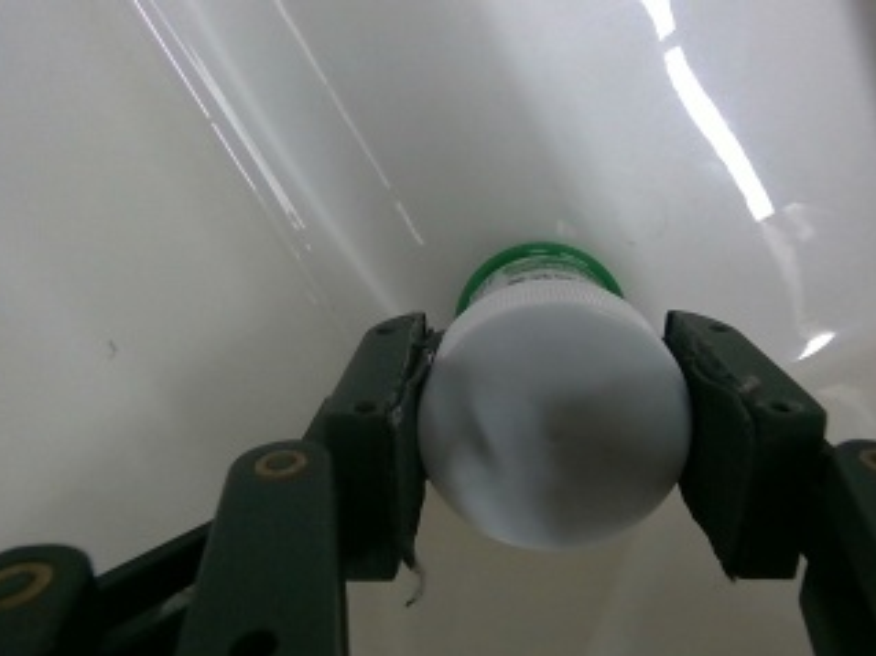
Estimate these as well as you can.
In a y-up frame laid over the photo, is the y component of the offset vector from the green cap at (536, 262) toward the white bottle at (550, 426) negative or positive?
=> Negative
If a radar at the camera scanned the scene, which of the green cap at (536, 262) or the white bottle at (550, 426) would give the longer echo delay?
=> The green cap
With y pointing up, when moving the mouse from the white bottle at (550, 426) to the green cap at (536, 262), is the vertical offset negative or positive?
=> Positive
